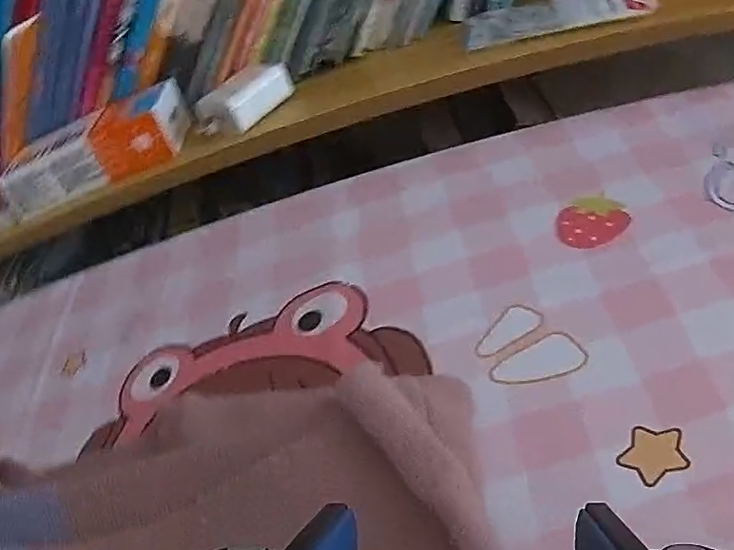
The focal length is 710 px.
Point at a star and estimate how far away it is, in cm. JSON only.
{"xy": [654, 454], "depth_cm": 24.8}
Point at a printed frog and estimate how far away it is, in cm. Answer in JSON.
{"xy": [255, 354], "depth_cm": 34.4}
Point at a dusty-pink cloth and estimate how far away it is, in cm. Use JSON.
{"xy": [255, 506], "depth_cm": 24.7}
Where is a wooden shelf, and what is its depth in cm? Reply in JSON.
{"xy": [483, 69], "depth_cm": 42.5}
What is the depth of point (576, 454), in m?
0.26
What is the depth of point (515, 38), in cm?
43.0
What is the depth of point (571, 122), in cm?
42.1
